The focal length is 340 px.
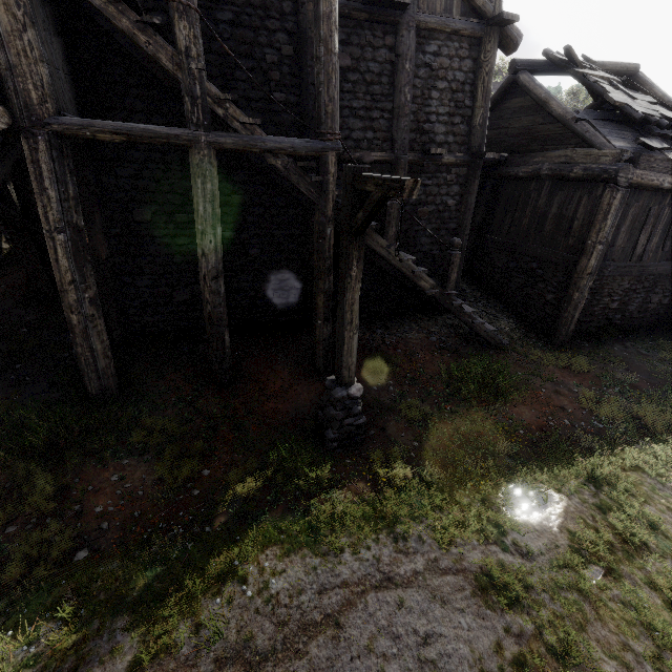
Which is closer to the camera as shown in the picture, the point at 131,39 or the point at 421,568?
the point at 421,568

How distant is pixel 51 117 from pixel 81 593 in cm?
657

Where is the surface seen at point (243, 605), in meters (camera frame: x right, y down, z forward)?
(-1.08, 3.13, 3.91)

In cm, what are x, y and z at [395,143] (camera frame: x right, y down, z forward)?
(156, -506, 883)

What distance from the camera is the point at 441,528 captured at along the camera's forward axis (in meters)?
4.96

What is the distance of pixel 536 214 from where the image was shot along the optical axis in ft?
36.8

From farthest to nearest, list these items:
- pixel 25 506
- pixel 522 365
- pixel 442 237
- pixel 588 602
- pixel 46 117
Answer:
pixel 442 237 → pixel 522 365 → pixel 46 117 → pixel 25 506 → pixel 588 602

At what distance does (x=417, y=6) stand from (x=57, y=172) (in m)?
8.52

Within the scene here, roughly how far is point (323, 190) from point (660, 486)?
8196 millimetres

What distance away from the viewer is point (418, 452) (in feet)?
21.3

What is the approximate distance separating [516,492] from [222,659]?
4.79 metres

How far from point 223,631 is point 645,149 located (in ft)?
47.1

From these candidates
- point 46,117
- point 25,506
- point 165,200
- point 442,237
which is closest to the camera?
point 25,506

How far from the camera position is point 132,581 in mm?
4105

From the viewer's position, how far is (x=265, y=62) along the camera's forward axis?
739 cm

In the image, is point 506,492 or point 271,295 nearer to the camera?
point 506,492

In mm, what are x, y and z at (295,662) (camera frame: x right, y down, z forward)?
(-421, 3394, 3498)

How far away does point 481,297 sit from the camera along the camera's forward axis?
1287cm

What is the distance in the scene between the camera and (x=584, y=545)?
476cm

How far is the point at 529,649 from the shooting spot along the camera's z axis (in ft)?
12.4

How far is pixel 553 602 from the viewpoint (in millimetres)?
4172

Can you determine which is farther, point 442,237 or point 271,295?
point 442,237

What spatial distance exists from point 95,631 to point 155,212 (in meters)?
7.62
